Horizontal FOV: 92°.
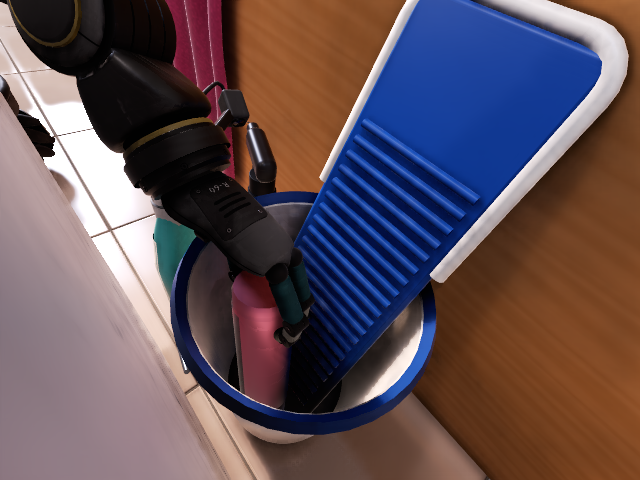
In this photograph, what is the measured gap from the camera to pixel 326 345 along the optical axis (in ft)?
1.063

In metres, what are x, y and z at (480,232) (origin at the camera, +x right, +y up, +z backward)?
(0.109, 0.005, -0.209)

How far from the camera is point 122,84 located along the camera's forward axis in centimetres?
16.2

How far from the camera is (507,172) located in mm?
194

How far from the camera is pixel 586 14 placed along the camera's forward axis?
163mm

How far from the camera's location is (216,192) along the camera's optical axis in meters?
0.192

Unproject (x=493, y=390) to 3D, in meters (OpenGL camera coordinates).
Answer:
(0.189, -0.164, -0.335)

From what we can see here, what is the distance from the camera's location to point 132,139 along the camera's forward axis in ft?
0.572

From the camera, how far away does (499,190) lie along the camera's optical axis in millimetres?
198

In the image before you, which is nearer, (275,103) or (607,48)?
(607,48)

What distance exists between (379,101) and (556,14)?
111 millimetres

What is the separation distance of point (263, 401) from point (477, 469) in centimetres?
32.2

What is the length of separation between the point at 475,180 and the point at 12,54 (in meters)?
1.290

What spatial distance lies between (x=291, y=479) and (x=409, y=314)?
10.50 inches

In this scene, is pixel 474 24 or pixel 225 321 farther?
pixel 225 321

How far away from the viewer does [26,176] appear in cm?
8.3

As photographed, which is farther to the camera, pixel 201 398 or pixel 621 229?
pixel 201 398

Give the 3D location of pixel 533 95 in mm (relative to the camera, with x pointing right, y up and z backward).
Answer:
(124, 84, -179)

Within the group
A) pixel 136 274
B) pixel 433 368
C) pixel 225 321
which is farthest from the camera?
pixel 136 274

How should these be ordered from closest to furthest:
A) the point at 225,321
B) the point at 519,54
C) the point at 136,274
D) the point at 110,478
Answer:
the point at 110,478
the point at 519,54
the point at 225,321
the point at 136,274

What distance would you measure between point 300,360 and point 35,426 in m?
0.352

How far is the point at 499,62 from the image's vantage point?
0.612 ft

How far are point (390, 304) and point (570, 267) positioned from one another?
134 mm
